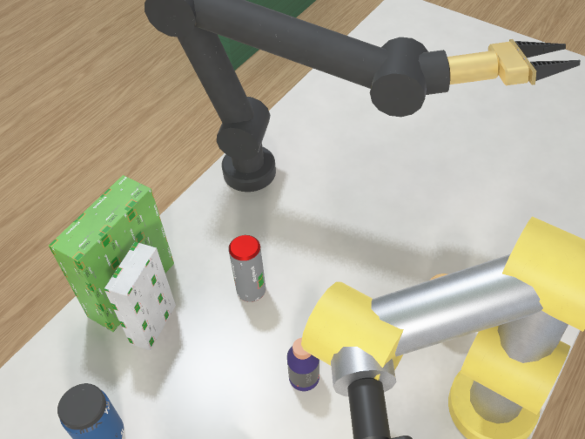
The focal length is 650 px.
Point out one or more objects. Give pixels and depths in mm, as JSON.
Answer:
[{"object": "can", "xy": [247, 267], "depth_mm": 1087}, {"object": "box", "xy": [109, 244], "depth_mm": 1033}, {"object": "jar", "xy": [89, 414], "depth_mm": 934}, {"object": "bottle", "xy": [302, 368], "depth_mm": 1003}]

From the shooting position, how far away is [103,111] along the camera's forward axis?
8.292 feet

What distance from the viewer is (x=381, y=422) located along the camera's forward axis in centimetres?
77.6

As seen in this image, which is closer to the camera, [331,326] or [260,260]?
[331,326]

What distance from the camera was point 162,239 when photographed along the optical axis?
3.813 feet

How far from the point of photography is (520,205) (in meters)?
1.288

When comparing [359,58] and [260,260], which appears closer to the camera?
[359,58]

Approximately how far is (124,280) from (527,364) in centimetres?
59.2

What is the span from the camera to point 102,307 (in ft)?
3.564

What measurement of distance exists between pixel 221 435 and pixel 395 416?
27.4 cm

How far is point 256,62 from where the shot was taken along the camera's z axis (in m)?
2.686

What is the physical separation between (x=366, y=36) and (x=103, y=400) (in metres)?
1.114

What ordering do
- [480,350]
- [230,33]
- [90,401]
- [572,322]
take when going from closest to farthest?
1. [572,322]
2. [480,350]
3. [90,401]
4. [230,33]

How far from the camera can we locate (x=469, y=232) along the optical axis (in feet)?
4.108

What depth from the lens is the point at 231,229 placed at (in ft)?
4.197

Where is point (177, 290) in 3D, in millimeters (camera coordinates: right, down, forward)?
(-208, 128, 1195)

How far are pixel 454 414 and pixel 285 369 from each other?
28.2 cm

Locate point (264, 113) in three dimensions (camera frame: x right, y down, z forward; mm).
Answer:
(-54, -204, 1265)
